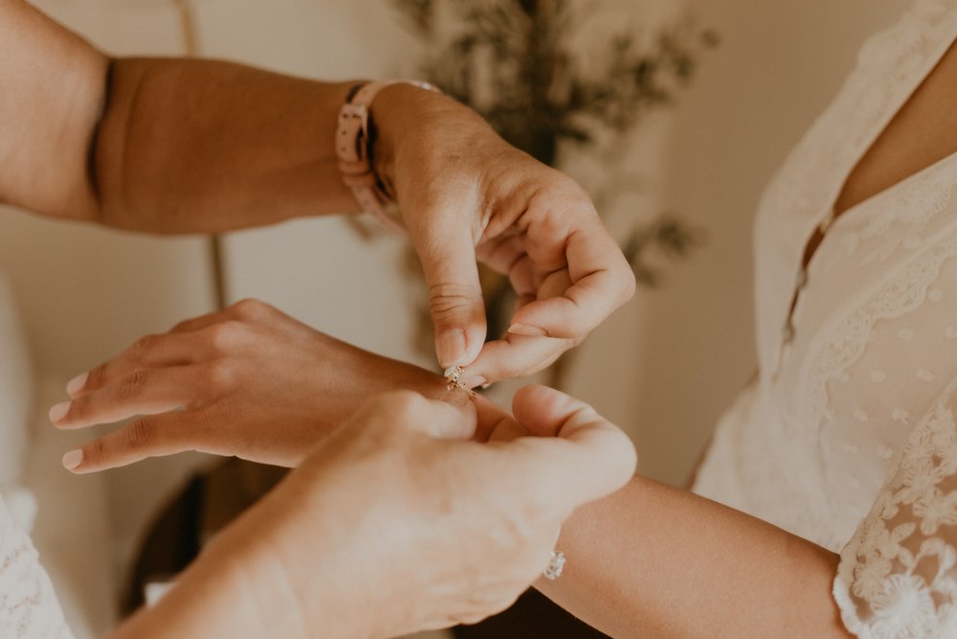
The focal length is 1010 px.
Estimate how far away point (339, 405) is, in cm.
38.5
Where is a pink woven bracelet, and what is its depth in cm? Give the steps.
Position in the image: (363, 152)
Edges: (361, 87), (370, 214)
Size in pixels = sqrt((370 - 361)^2 + (214 - 87)^2) = 127 px
Physical size ≈ 5.8 cm
Distance from the camera = focal length * physical size / size in pixels = 1010 * 5.8 / 127 = 46.1 cm
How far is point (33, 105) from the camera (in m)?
0.438
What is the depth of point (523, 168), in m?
0.391
